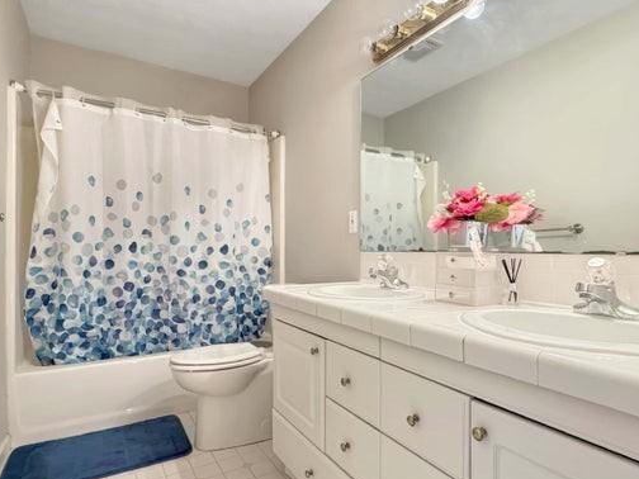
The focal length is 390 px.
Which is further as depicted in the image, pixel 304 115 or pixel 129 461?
pixel 304 115

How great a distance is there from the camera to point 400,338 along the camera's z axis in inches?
34.5

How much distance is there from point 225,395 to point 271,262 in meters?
1.02

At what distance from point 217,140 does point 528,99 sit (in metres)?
1.86

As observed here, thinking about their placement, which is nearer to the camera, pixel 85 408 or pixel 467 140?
pixel 467 140

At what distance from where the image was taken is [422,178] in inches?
62.2

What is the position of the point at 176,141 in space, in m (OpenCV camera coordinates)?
(-0.84, -0.58, 2.39)

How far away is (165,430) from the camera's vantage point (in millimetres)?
2033

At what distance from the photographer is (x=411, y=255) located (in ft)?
5.33

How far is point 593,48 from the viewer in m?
1.02

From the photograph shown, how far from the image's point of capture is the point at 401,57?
164 cm

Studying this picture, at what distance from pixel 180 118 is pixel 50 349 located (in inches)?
56.8

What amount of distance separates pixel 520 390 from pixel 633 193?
2.14 ft

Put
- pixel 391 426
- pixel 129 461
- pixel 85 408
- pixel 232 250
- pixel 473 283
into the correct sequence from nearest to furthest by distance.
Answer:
pixel 391 426
pixel 473 283
pixel 129 461
pixel 85 408
pixel 232 250

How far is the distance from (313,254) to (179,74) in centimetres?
175

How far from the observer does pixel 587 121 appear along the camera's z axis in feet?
3.35

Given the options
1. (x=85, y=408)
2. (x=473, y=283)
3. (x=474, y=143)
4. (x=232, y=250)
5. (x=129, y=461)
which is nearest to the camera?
(x=473, y=283)

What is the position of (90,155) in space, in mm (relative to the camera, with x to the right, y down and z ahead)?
(-1209, -445, 2165)

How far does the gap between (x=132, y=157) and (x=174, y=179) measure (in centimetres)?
24

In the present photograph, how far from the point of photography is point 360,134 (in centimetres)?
186

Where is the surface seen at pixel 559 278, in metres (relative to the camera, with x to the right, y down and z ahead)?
(0.69, 0.11, 1.06)

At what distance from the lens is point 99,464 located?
173 cm

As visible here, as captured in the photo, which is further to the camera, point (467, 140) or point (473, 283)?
point (467, 140)
